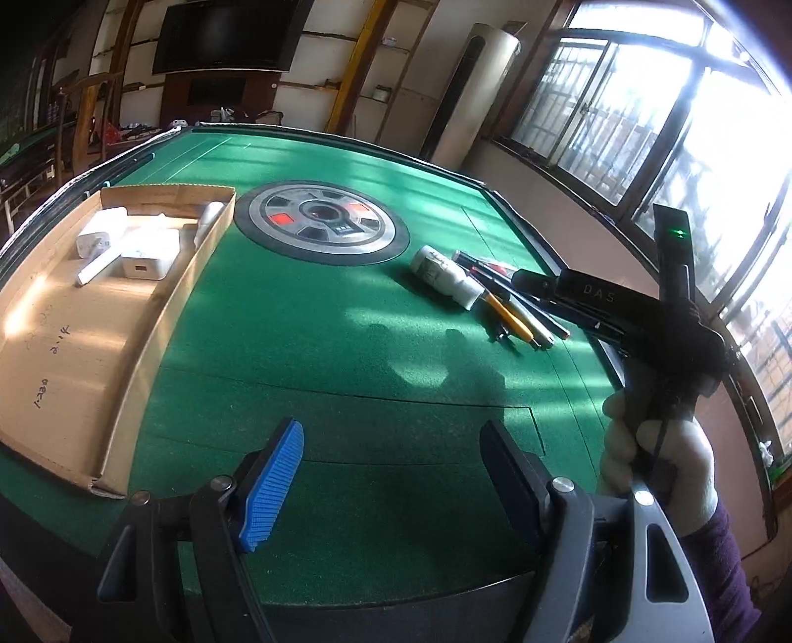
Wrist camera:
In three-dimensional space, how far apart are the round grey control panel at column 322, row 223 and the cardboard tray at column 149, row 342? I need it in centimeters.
25.9
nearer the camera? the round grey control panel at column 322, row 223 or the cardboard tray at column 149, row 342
cardboard tray
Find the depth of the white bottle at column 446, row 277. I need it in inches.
11.9
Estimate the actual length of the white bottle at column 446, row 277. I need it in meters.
0.079
